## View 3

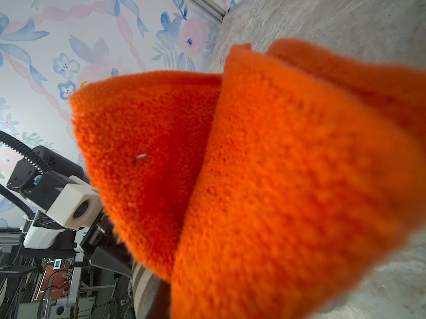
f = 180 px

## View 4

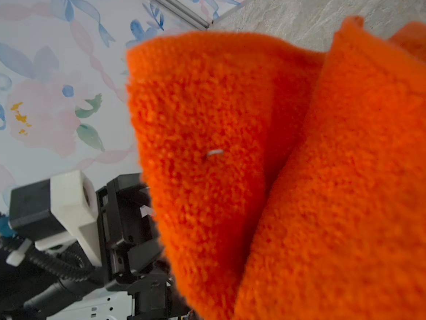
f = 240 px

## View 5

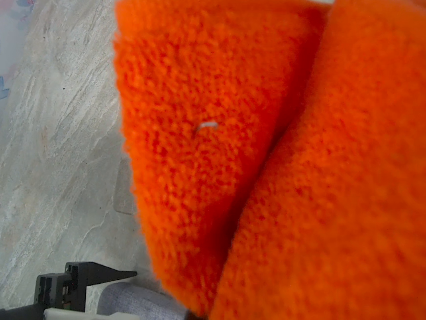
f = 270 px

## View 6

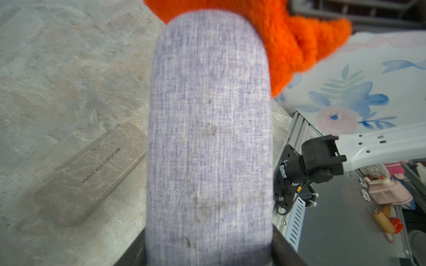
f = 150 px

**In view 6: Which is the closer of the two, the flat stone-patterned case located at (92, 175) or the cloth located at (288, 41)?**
The cloth

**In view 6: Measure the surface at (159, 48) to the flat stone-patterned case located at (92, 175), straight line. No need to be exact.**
Approximately 242 millimetres

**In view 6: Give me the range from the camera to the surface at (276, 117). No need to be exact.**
Approximately 550 millimetres

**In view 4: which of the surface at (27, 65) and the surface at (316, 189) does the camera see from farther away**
The surface at (27, 65)

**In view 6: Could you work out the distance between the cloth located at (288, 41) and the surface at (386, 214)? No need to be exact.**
Approximately 821 millimetres

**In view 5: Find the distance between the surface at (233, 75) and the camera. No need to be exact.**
Approximately 61 millimetres

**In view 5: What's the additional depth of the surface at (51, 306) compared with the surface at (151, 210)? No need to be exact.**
Approximately 212 millimetres

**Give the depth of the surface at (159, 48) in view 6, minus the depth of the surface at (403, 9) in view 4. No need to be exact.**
-263 millimetres

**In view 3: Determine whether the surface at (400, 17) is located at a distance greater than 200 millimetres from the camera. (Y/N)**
Y

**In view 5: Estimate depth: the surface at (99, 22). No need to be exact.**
Approximately 503 millimetres

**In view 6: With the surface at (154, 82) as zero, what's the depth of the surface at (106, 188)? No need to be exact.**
Approximately 161 millimetres

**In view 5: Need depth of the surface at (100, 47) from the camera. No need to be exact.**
Approximately 488 millimetres

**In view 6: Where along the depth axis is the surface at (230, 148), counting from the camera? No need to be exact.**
Approximately 65 millimetres

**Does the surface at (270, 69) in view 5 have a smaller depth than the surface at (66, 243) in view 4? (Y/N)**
Y

